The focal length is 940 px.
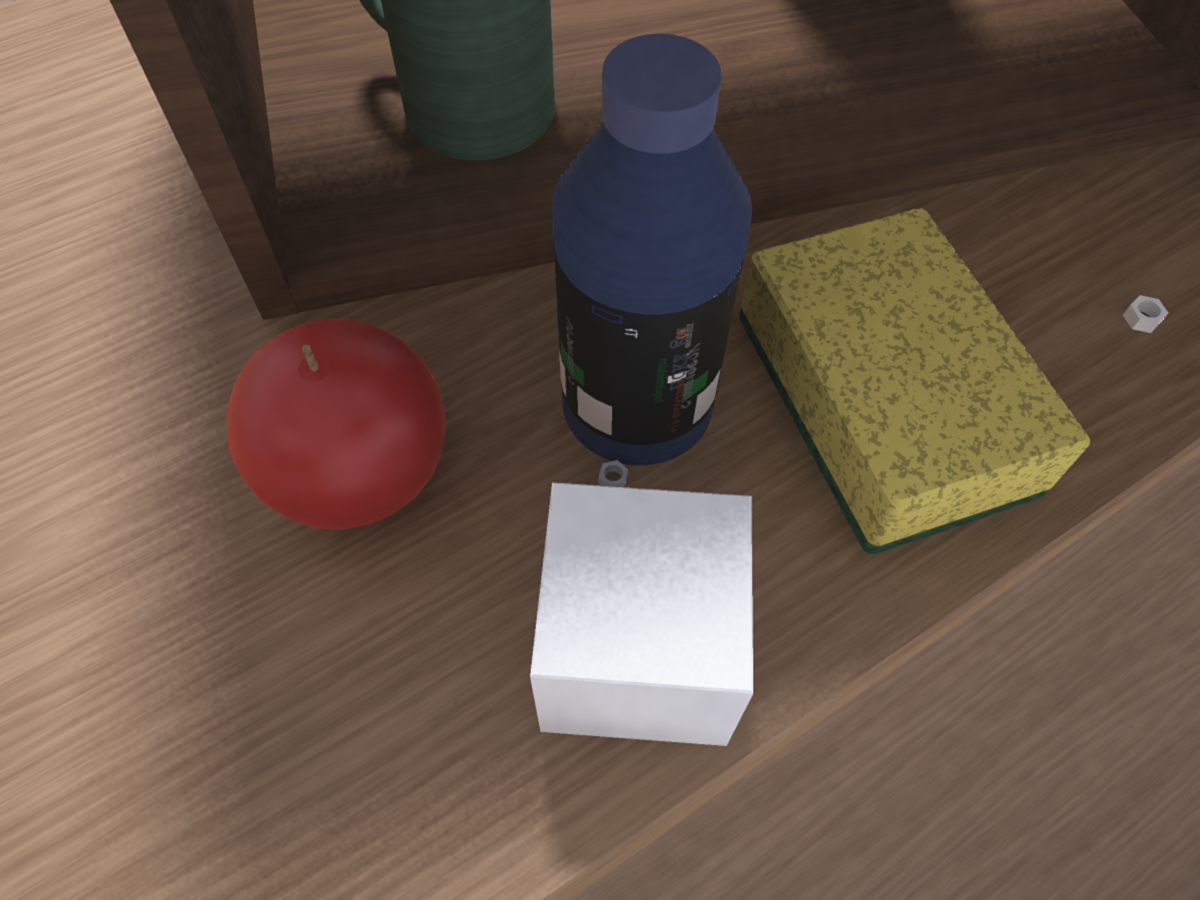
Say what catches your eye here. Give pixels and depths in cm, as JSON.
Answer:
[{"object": "sponge", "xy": [905, 379], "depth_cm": 32.3}]

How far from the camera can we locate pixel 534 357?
375 millimetres

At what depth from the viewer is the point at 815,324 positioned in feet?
1.099

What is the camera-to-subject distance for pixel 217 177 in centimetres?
32.0

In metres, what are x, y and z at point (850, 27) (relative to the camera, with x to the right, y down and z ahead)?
(0.122, -0.206, 0.459)

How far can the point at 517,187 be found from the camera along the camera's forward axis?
402mm

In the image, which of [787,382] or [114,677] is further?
[787,382]

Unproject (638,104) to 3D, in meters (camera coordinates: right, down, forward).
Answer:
(0.009, -0.084, 0.230)

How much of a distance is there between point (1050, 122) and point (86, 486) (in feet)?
1.413

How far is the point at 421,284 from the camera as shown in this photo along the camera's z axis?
39.0 centimetres

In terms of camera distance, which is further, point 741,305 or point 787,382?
point 741,305

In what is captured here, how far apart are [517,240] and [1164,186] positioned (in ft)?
0.962

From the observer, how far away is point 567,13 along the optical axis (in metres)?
0.463

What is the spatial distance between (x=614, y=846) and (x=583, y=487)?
108 mm

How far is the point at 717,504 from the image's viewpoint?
27.5 centimetres

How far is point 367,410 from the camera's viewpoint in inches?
11.40

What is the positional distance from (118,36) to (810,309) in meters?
0.380

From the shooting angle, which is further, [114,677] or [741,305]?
[741,305]
